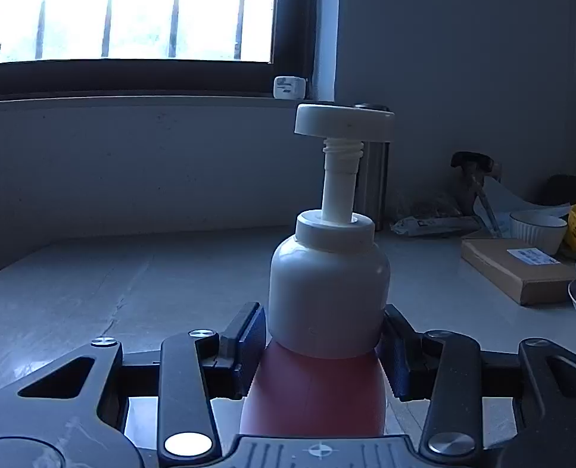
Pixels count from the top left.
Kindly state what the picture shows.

The picture shows a pump bottle between the jaws of a dark gripper, with a cluttered surface and a window in the background.

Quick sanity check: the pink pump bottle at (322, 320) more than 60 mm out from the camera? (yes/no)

Yes

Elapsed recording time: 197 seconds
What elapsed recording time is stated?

The stated elapsed recording time is 197 seconds.

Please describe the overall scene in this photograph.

A dark gripper is positioned around a pump bottle with a white top and a pinkish-red lower part, in front of a pale surface in a dimly lit room. A barred window admits light at the upper left. On the right side of the surface are a brown box, a white bowl and assorted other items.

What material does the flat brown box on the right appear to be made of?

The box appears to be made of cardboard.

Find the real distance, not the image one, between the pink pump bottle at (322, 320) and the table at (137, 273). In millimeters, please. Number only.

591

